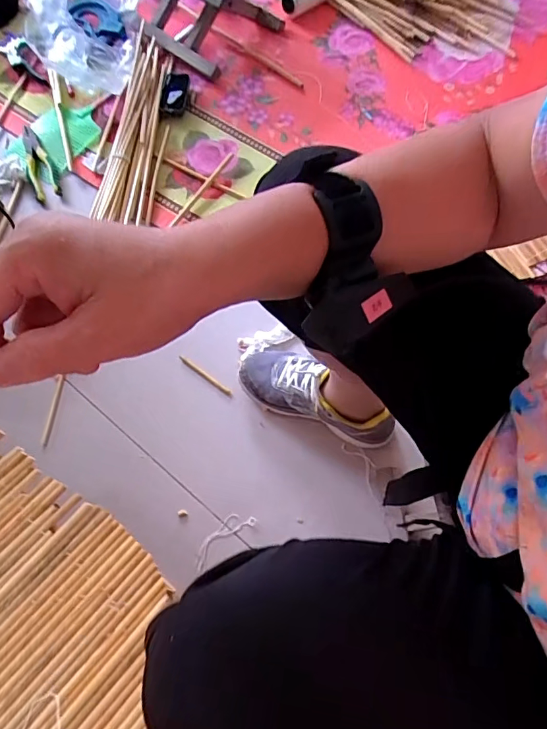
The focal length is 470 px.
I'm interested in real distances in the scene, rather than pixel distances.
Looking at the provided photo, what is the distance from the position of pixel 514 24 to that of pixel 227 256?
1.230m

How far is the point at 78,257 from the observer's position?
192 millimetres

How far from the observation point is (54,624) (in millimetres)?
418

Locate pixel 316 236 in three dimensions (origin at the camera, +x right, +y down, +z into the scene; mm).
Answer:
(23, -68, 251)

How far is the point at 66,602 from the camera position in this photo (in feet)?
1.392

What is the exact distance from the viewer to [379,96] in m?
0.978

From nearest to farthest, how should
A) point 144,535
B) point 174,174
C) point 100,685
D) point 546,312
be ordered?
point 546,312 → point 100,685 → point 144,535 → point 174,174

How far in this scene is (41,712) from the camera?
15.36 inches

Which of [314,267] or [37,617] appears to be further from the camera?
[37,617]

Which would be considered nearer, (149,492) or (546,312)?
(546,312)

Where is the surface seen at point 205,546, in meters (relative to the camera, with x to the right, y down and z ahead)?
(-0.096, 0.258, 0.674)

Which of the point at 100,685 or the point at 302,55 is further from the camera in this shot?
the point at 302,55

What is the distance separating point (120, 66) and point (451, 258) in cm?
90.5

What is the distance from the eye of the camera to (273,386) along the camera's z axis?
28.15 inches

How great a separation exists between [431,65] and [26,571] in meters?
1.140

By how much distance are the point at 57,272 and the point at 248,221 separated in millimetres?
94

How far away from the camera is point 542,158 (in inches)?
10.43

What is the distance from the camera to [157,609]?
42.7 centimetres

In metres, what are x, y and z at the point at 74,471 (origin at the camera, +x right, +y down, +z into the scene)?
(-0.287, 0.154, 0.682)

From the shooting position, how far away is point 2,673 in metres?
0.404

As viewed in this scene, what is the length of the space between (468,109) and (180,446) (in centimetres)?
92.3

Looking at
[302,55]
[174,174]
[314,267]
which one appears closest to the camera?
[314,267]

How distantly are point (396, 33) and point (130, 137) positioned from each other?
612 millimetres
